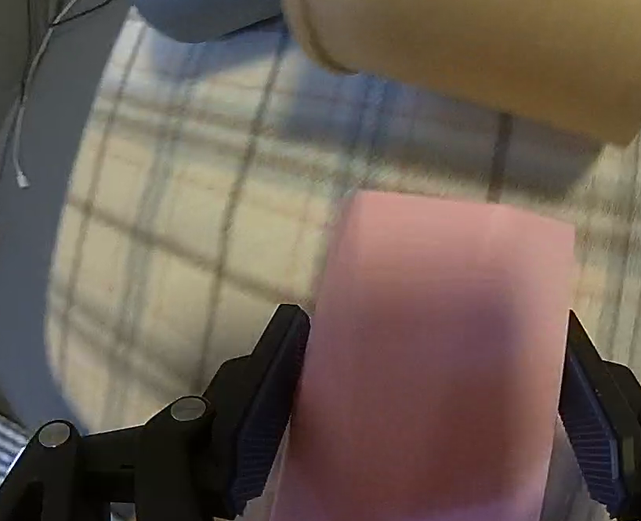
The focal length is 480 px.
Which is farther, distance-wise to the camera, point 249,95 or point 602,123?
point 249,95

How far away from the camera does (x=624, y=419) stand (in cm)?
6.8

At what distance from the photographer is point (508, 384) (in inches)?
3.15

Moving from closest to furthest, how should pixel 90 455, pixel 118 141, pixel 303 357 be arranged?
pixel 90 455, pixel 303 357, pixel 118 141

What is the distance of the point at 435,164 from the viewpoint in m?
0.15

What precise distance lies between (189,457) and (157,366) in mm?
125

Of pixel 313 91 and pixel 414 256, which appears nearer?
pixel 414 256

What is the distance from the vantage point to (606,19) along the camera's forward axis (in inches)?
2.74

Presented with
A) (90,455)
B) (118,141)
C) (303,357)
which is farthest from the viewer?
(118,141)

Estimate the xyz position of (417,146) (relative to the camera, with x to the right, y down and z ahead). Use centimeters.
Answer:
(3.1, -3.6, 15.0)

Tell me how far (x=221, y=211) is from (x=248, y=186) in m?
0.01

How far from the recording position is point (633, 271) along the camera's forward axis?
117mm

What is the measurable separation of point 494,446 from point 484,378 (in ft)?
0.05

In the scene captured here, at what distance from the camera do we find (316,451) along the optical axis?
3.59 inches

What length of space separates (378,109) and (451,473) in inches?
4.66

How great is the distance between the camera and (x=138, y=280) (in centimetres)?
19.8

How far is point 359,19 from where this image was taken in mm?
99

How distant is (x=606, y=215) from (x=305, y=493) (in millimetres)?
109

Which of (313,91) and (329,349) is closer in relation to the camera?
(329,349)

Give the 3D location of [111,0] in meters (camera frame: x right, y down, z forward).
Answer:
(-0.316, -0.344, 0.569)

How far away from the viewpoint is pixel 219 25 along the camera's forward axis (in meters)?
0.17

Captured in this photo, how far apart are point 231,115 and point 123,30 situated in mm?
108

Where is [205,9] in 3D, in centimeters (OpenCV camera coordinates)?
(-4.5, -8.7, 15.4)
